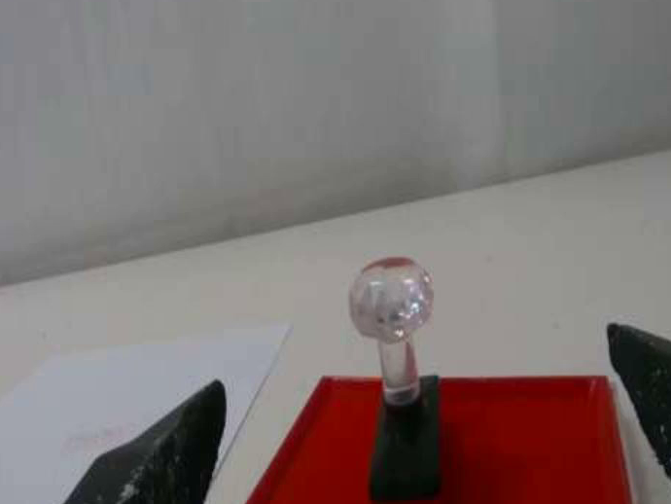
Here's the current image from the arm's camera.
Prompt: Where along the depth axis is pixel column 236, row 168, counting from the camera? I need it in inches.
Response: 23.0 inches

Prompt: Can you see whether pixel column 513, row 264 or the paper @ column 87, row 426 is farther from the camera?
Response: pixel column 513, row 264

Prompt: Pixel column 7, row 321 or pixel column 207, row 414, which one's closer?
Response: pixel column 207, row 414

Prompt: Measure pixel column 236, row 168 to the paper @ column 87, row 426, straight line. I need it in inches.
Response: 12.5 inches

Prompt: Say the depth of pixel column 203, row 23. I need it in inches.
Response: 21.5 inches

